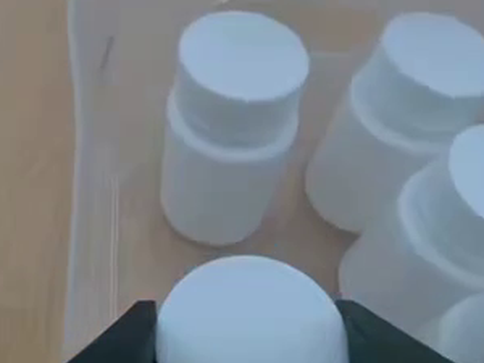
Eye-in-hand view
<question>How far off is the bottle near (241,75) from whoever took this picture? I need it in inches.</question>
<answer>5.4</answer>
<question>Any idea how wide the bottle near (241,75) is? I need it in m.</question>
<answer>0.038</answer>
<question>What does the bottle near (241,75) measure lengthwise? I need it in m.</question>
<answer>0.079</answer>
